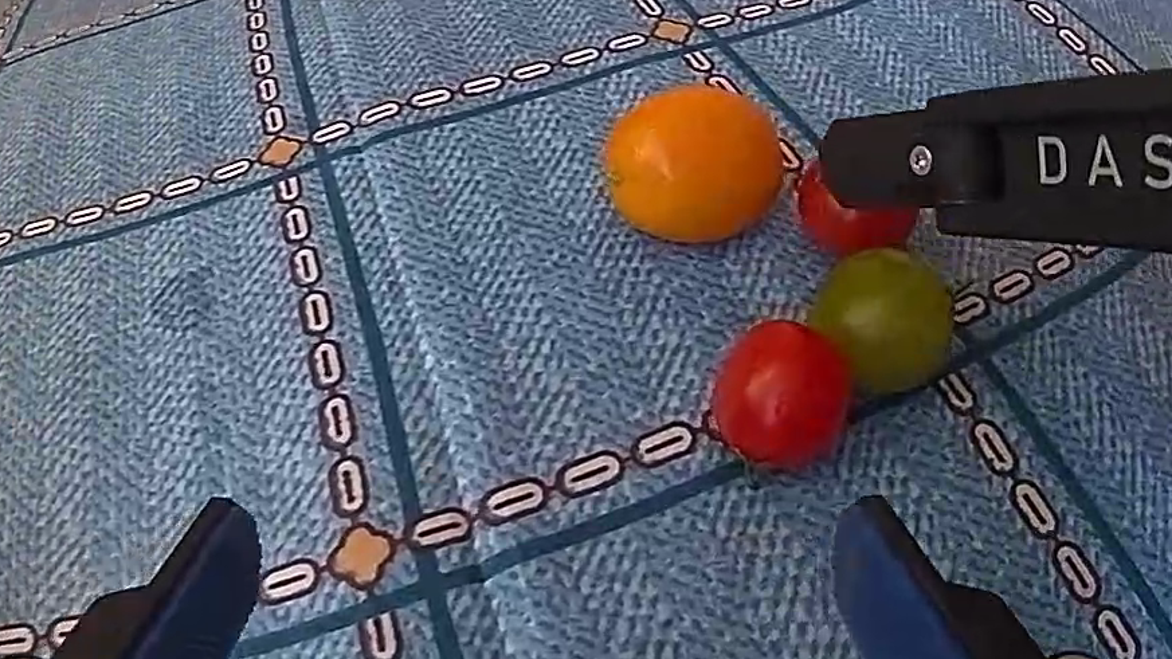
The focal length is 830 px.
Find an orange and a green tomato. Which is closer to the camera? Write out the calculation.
Orange: at (694, 157), depth ~ 17.9 cm
Green tomato: at (881, 309), depth ~ 15.0 cm
Comparison: 15.0 < 17.9
Closer to the camera: green tomato
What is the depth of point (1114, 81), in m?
0.070
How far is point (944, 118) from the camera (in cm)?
9.6
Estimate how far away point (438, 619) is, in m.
0.140
